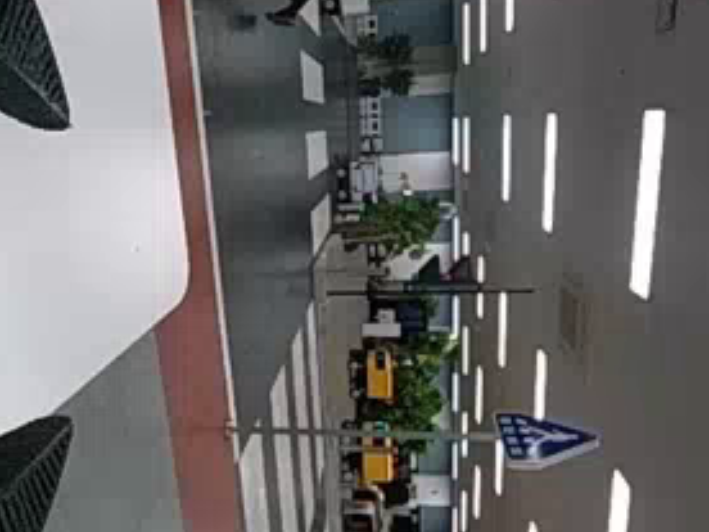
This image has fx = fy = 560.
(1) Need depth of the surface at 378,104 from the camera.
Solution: About 1323.2 cm.
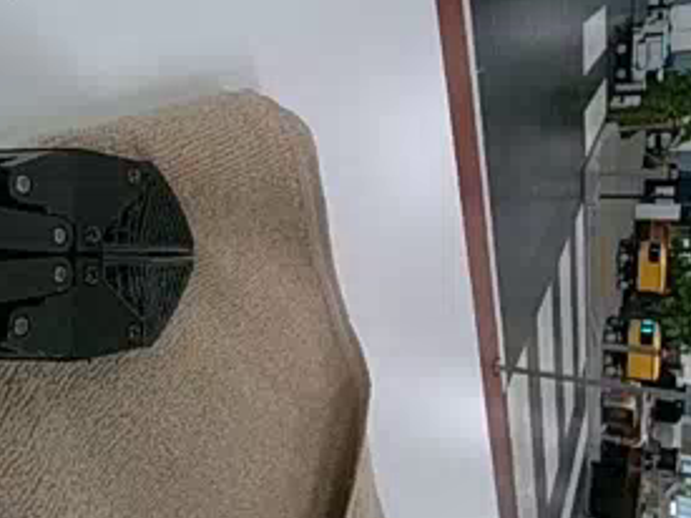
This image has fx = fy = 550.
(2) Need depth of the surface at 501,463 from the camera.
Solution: About 356.0 cm.
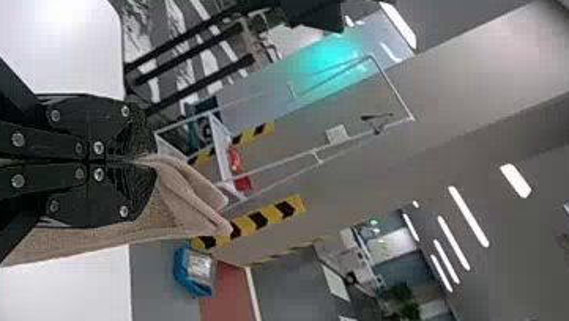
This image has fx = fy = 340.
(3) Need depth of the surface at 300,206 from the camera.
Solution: About 216.0 cm.
